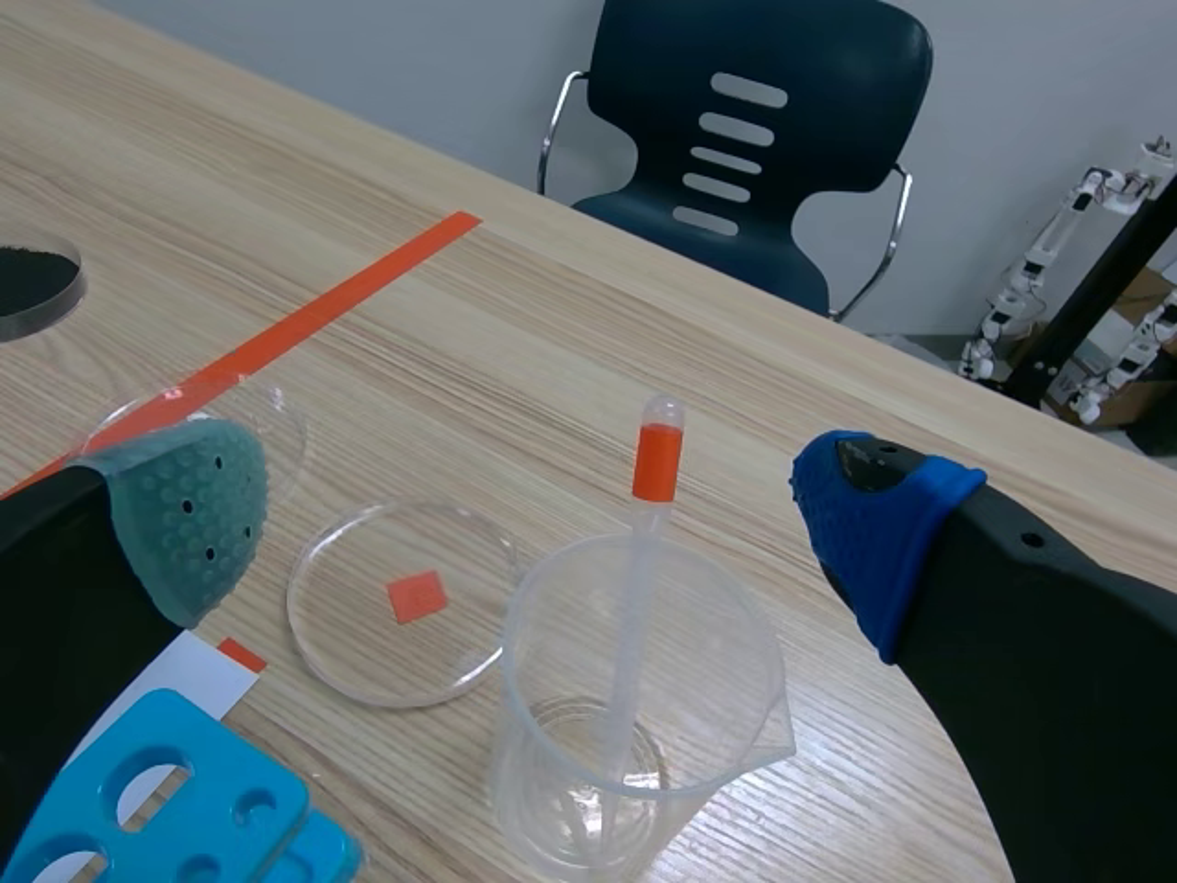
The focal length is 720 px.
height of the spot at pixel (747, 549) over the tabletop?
0 millimetres
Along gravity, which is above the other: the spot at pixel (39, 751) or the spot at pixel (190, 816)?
the spot at pixel (39, 751)
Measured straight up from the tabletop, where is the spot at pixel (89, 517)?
192 millimetres
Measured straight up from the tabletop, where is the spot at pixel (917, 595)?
194 millimetres
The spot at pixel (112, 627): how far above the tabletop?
178 millimetres
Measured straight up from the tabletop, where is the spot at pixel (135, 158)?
0 millimetres
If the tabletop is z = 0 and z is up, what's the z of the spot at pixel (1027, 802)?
195 millimetres
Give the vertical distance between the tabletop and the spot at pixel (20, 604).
191 millimetres
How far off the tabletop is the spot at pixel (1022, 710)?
201 millimetres
